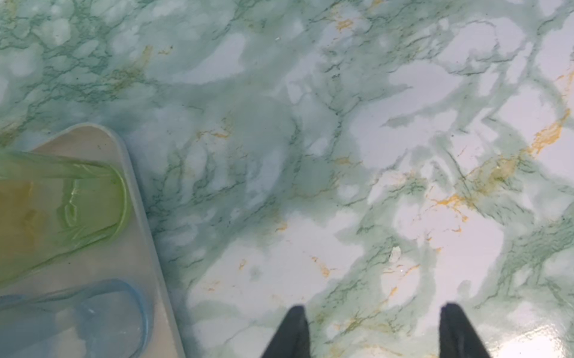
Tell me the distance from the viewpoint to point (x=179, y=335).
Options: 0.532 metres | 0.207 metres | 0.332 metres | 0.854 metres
0.332 metres
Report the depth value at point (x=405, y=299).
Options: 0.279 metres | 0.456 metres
0.279 metres
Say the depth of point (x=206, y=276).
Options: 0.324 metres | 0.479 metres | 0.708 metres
0.324 metres
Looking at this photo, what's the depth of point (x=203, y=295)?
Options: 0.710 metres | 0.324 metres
0.324 metres
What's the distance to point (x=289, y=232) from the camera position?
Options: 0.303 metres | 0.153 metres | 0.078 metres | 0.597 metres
0.303 metres
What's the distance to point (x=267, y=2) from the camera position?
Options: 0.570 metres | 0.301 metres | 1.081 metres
0.301 metres
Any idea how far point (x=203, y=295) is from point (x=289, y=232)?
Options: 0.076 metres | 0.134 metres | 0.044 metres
0.076 metres
